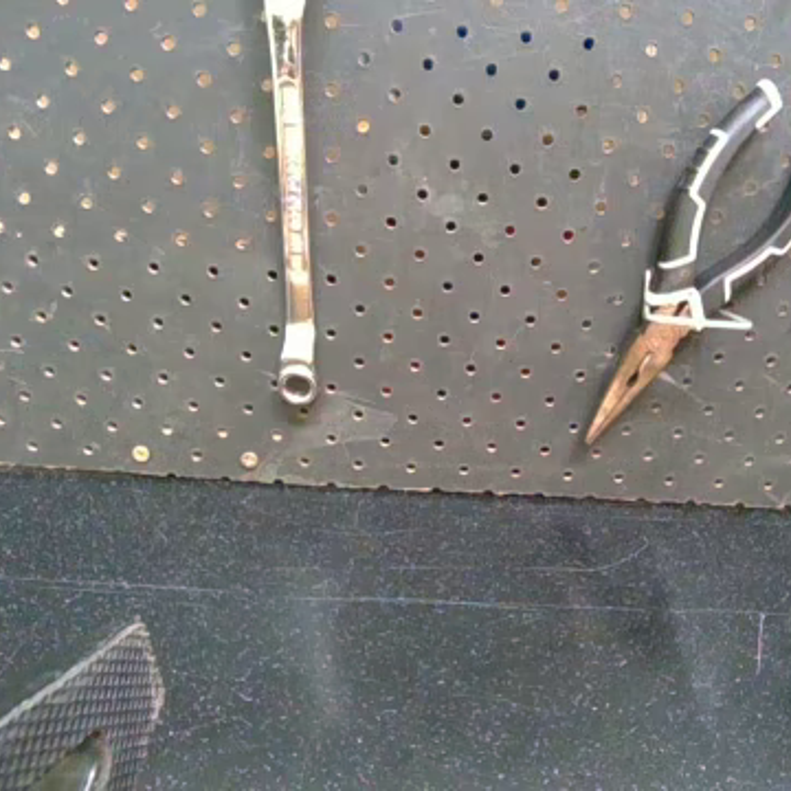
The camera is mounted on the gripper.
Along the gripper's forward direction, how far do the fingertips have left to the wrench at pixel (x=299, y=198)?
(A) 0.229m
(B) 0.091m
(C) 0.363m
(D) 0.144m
(A) 0.229m

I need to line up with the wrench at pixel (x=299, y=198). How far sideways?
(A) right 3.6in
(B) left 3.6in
(B) left 3.6in

